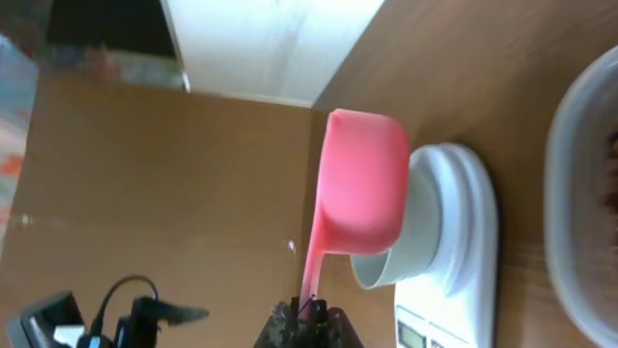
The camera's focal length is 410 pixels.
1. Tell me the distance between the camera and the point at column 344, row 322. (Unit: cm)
8.1 cm
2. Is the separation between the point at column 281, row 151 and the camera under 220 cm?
yes
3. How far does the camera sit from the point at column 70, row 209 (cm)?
107.8 cm
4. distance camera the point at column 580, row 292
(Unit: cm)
15.8 cm
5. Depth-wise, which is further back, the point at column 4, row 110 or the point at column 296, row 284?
the point at column 4, row 110
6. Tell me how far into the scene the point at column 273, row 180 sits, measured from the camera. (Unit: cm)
118.6 cm
